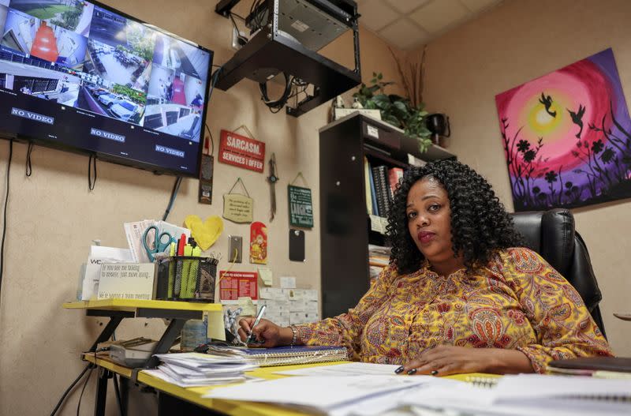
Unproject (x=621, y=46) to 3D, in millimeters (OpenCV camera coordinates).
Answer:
(1597, -841, 2148)

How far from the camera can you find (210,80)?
1.88 m

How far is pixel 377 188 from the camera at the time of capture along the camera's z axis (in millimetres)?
2182

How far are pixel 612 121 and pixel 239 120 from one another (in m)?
1.89

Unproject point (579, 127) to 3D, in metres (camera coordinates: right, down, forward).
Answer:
(1.41, -0.43, 2.20)

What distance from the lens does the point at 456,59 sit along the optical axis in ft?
9.54

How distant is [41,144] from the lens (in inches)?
54.6

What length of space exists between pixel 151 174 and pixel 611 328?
88.5 inches

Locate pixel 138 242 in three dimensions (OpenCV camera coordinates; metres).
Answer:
(-0.53, 0.10, 1.24)

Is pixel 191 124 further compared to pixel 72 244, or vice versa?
pixel 191 124

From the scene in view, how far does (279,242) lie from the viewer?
2.01 metres

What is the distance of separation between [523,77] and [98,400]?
2684mm

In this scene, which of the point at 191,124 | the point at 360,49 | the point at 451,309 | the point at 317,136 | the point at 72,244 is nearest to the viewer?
the point at 451,309

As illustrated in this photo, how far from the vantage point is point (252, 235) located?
190 cm

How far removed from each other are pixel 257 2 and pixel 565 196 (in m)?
1.89

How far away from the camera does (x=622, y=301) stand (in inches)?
77.2

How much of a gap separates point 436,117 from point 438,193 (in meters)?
1.59

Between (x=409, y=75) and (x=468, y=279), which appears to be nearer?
(x=468, y=279)

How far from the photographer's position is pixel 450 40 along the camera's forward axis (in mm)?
2973

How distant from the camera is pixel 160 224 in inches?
49.3

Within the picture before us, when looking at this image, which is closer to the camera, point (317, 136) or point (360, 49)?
point (317, 136)

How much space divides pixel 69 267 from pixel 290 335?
2.72 feet

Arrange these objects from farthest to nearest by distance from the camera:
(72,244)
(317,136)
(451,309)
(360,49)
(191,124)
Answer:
(360,49) > (317,136) > (191,124) > (72,244) > (451,309)
